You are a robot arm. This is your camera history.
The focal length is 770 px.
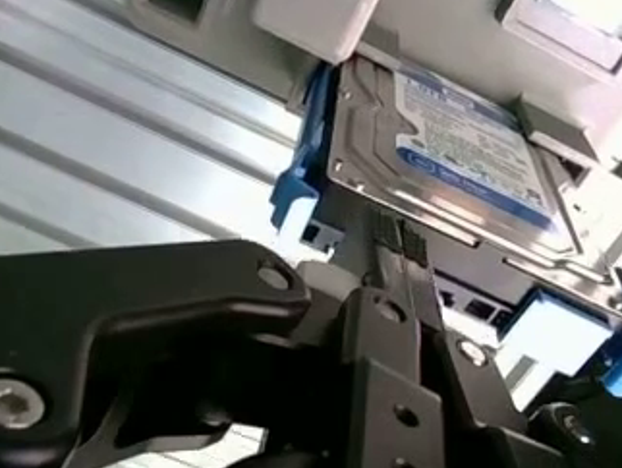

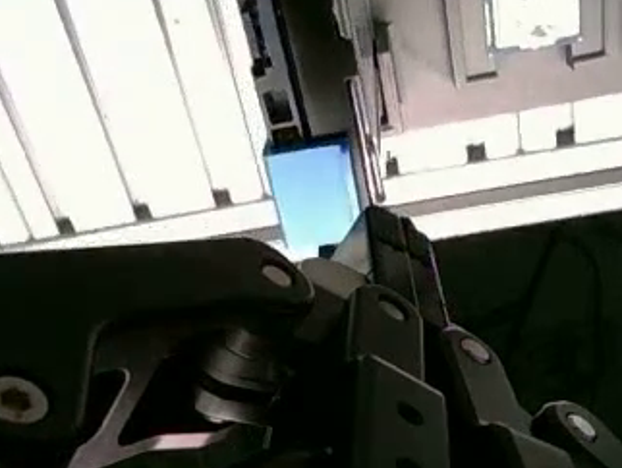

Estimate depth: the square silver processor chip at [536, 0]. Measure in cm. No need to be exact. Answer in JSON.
{"value_cm": 30}
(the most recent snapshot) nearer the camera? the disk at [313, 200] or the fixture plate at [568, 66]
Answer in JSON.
{"value": "disk"}
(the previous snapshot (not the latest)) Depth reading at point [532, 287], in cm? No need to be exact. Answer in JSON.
{"value_cm": 22}
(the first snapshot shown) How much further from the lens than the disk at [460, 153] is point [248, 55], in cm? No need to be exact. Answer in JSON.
{"value_cm": 8}
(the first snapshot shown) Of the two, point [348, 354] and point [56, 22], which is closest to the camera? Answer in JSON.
{"value": "point [348, 354]"}
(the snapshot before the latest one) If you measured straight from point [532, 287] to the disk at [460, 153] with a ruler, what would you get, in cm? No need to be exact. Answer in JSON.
{"value_cm": 6}
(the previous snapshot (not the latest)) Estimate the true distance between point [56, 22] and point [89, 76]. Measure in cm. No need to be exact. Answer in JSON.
{"value_cm": 3}
